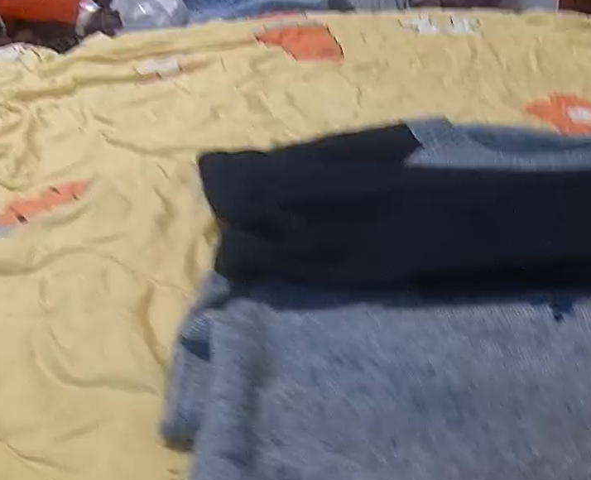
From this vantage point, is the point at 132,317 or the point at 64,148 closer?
the point at 132,317

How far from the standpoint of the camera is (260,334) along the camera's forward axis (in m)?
0.256

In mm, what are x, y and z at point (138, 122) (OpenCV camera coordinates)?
(-134, -103, 515)

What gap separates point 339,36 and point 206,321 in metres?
0.531

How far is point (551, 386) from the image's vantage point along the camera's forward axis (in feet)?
0.717

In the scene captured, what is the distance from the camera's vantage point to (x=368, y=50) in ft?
2.141

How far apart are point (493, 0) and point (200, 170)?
205.7 centimetres

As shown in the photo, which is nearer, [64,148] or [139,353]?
[139,353]

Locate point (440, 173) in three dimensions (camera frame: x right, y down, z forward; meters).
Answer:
(0.085, -0.041, 0.360)

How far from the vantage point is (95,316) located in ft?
0.986

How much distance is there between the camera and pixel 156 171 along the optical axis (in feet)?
1.396

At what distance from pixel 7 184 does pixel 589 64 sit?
0.585 m

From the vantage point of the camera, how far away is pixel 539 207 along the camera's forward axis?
32.1 centimetres

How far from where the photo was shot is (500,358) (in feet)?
0.756

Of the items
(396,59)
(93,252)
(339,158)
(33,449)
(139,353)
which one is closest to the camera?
(33,449)

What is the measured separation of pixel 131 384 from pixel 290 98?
0.339m

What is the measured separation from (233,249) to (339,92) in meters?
0.285

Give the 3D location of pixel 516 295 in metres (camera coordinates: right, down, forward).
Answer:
(0.106, 0.025, 0.285)

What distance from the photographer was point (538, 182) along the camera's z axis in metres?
0.342

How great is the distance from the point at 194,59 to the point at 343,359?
50.9cm

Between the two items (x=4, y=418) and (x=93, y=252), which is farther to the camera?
(x=93, y=252)

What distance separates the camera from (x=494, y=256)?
11.33 inches

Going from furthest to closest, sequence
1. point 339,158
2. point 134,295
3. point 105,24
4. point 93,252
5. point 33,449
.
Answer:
point 105,24 → point 339,158 → point 93,252 → point 134,295 → point 33,449
